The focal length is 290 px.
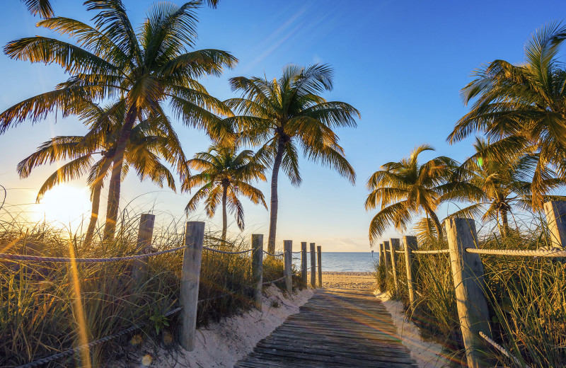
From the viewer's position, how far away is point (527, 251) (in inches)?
69.7

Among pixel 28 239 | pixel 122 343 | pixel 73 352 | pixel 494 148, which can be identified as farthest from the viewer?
pixel 494 148

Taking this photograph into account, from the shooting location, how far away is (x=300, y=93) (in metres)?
11.6

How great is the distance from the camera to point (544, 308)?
2.04 m

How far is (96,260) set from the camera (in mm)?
1993

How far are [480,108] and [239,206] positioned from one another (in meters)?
14.5

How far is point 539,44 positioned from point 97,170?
1959 cm

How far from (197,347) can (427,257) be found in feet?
11.6

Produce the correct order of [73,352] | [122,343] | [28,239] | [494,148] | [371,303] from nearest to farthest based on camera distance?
[73,352]
[122,343]
[28,239]
[371,303]
[494,148]

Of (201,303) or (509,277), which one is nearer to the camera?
(509,277)

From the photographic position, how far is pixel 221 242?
468 centimetres

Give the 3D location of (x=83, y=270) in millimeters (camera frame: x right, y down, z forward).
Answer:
(-1634, 708, 2340)

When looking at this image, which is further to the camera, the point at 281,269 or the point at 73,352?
the point at 281,269

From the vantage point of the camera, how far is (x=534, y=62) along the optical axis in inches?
392

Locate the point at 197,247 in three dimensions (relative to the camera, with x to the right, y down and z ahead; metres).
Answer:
(-0.95, 0.70, 3.18)

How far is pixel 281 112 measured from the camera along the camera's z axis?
11430 mm

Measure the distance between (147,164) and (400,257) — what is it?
10510mm

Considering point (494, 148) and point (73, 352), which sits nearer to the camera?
point (73, 352)

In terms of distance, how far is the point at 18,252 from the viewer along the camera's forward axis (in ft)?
9.26

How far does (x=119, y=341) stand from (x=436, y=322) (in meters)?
3.63

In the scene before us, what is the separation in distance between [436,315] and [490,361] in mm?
1022

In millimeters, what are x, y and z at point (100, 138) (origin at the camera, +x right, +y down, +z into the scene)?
(-6574, -1647, 10328)

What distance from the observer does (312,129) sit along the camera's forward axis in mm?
9531
